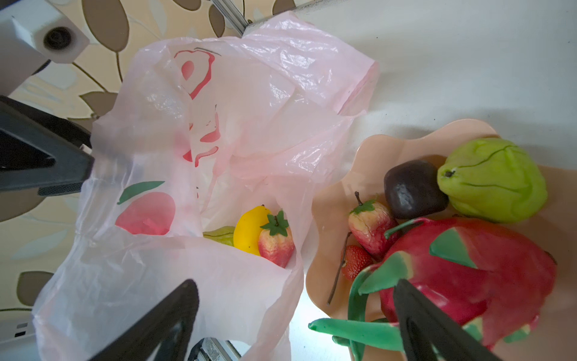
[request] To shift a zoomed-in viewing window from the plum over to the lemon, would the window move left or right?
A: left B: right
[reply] A
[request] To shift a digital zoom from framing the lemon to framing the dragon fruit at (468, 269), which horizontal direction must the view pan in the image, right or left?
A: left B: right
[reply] B
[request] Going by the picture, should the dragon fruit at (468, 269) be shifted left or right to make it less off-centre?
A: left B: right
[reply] A
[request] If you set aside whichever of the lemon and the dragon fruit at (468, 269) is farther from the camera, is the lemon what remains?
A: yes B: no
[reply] B
